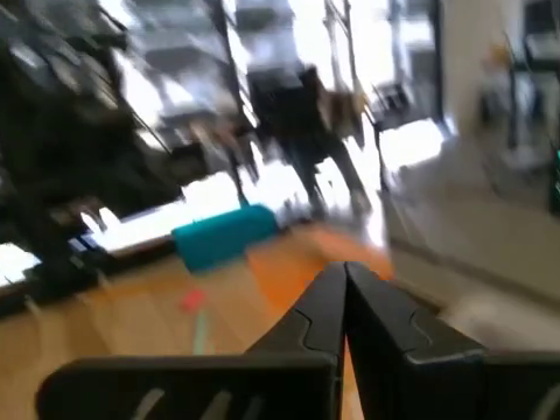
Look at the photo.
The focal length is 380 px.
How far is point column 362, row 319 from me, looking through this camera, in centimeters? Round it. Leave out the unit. 8
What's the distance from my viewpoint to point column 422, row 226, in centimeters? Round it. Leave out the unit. 269
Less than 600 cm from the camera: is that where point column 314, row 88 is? yes
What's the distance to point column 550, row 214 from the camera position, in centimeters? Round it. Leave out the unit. 250
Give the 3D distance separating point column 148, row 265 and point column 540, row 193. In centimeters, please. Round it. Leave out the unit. 316
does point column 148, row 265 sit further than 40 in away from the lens no
